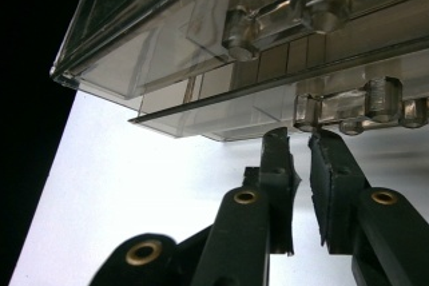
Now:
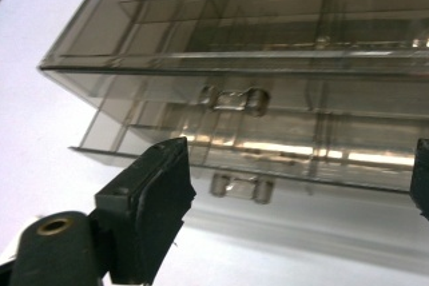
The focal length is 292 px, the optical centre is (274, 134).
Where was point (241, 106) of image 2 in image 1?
[295, 16]
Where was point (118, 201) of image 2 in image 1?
on the gripper
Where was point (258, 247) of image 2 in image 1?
hidden
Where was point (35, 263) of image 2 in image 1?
on the gripper
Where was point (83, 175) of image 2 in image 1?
[166, 191]
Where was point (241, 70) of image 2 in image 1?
out of view
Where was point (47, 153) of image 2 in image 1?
[135, 173]
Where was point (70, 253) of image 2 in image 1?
on the gripper
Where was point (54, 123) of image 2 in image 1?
[136, 142]
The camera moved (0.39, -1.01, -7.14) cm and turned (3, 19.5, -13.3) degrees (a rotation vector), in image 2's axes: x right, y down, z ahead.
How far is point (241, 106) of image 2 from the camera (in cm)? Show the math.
Same point in image 1: (295, 16)
Lens distortion: small
Without the rotation = (295, 16) rotated by (-3, -19.5, 13.3) degrees = (221, 28)
Shift in y = 28 − 106 = -78 px
Pixels from centre = 28 − 134 = -106 px
Depth = (focal length × move down − pixels from centre × move ahead) ÷ shift = (292 × (-1.01) − (-106) × (-7.14)) ÷ (-78) = (-294.92 − 756.84) ÷ (-78) = -1051.76 ÷ (-78) = 13.5 cm
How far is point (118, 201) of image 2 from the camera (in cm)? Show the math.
Same point in image 1: it moves with the camera, so can't triangulate
Depth by eye ≈ 6.2 cm
